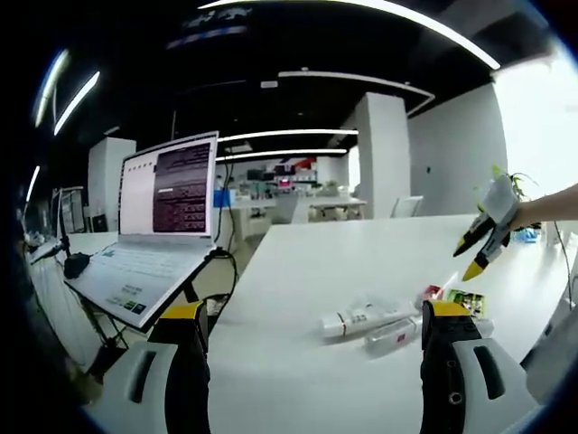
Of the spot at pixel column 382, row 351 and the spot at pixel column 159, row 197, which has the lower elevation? spot at pixel column 382, row 351
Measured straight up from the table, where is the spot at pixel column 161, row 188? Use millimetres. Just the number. 265
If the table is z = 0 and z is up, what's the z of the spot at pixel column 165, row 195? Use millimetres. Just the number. 248
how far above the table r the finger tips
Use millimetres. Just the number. 167
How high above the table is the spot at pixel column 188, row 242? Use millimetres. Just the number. 143
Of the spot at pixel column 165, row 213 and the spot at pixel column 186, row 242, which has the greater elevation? spot at pixel column 165, row 213
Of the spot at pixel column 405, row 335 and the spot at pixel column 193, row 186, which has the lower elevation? spot at pixel column 405, row 335
